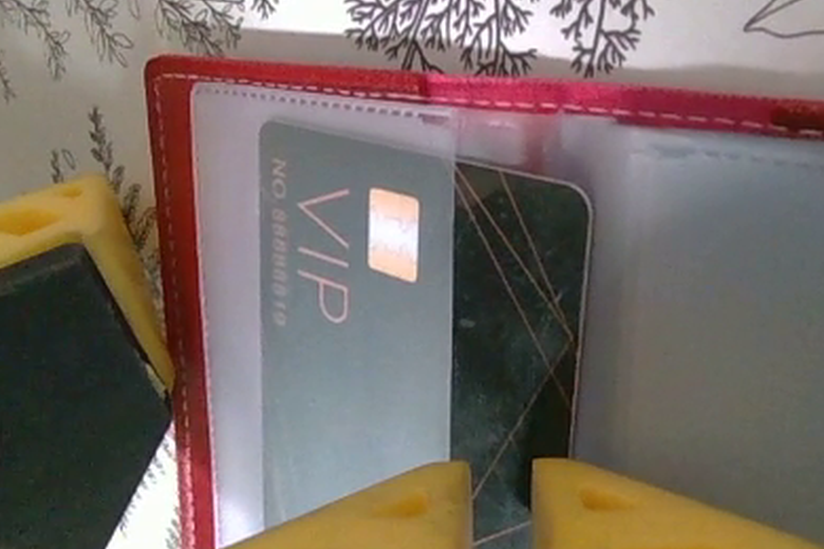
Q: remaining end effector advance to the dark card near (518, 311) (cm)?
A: ~1.5cm
